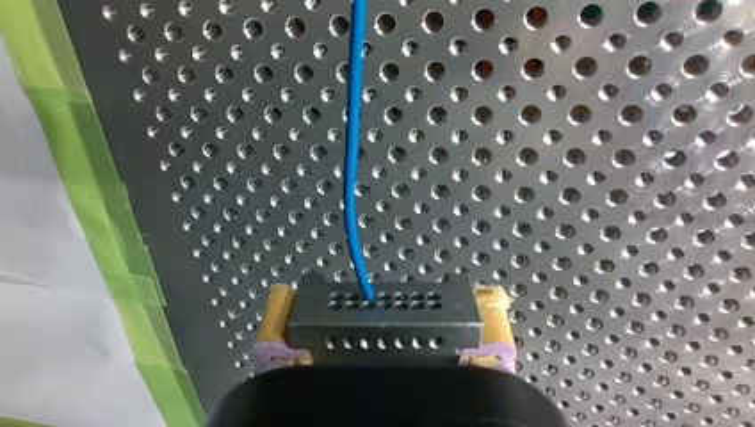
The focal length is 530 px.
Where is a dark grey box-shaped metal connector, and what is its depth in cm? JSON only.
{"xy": [410, 328], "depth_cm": 11.5}
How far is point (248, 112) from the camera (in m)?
0.265
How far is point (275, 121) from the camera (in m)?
0.265
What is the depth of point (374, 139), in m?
0.259
